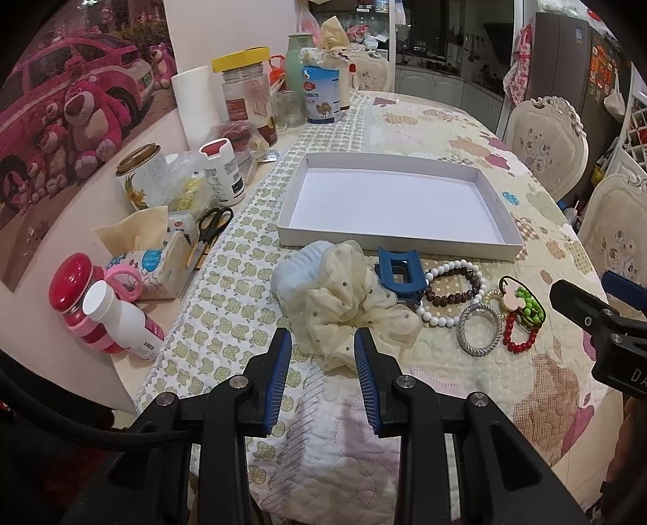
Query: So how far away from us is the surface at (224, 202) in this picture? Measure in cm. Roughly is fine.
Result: I'd estimate 38 cm.
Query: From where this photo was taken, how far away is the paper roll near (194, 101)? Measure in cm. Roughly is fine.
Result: Around 36 cm.
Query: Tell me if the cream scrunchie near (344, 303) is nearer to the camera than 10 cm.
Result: No
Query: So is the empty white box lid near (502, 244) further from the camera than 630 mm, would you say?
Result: No
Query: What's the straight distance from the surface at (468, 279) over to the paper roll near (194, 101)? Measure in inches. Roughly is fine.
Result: Roughly 22 in.
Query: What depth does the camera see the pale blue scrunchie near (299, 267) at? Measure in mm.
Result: About 250 mm from the camera.
